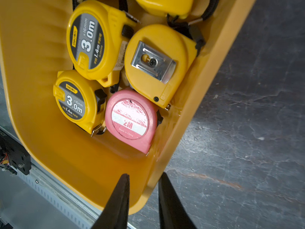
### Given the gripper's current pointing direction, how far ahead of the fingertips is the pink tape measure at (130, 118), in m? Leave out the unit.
0.053

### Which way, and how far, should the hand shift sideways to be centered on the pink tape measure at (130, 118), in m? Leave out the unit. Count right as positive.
-0.014

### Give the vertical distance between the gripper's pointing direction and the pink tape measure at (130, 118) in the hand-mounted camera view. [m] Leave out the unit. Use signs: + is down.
-0.022

